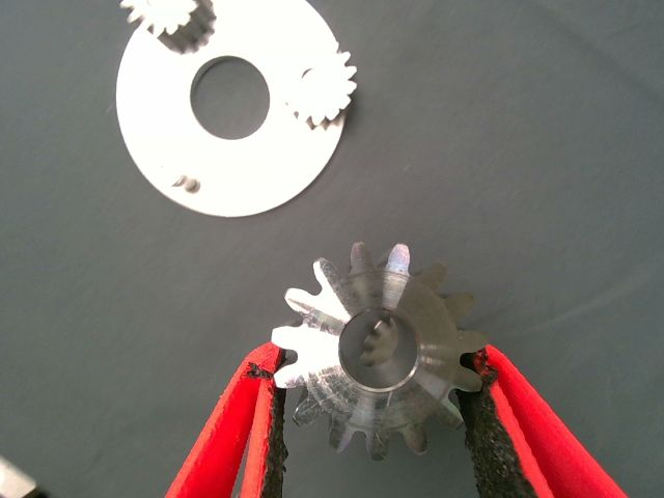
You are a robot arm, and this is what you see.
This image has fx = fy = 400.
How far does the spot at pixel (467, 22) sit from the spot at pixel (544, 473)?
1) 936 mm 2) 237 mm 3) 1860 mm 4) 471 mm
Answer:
2
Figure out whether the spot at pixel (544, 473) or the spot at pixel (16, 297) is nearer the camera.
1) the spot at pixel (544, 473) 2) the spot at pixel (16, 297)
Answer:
1
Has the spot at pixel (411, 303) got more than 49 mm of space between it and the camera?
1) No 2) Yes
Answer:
2
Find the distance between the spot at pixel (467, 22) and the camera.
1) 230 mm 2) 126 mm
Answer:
1
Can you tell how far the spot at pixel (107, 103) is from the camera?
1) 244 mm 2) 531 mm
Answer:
1
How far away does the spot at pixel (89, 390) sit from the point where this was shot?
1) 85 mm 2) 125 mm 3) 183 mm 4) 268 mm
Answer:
4
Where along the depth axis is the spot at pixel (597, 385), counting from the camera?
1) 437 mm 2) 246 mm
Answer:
2
